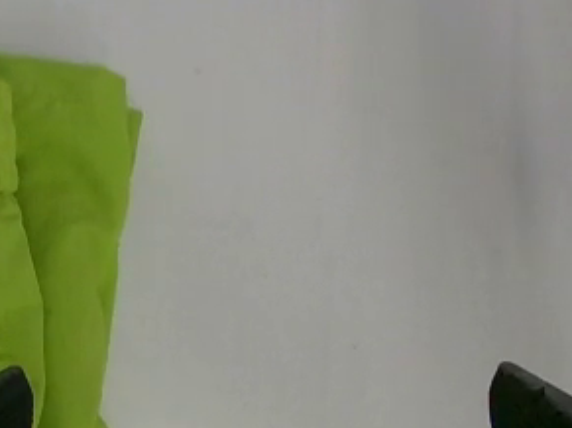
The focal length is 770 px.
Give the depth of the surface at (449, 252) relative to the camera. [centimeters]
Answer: 49.3 centimeters, roughly.
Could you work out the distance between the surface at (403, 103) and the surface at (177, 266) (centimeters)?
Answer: Looks like 19.8 centimeters.
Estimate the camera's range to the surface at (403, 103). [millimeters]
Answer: The depth is 505 millimeters.
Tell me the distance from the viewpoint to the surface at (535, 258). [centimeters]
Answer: 53.4 centimeters from the camera.
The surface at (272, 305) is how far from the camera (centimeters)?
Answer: 41.5 centimeters from the camera.
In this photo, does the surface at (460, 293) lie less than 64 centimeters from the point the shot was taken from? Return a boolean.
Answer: True
